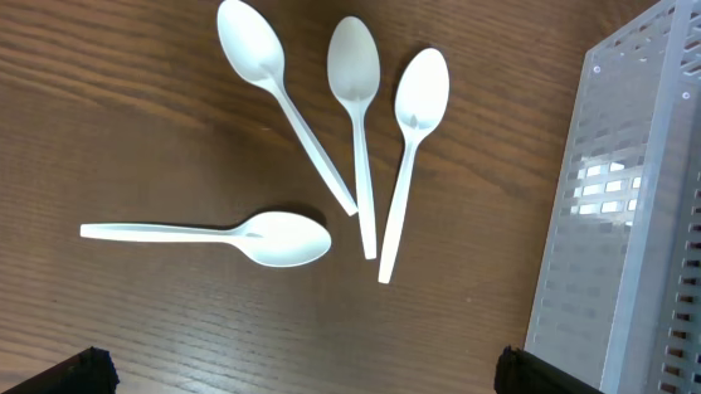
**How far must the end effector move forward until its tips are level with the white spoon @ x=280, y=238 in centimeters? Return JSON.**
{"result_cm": 17.8}

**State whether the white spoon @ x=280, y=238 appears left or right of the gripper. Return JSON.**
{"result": "left"}

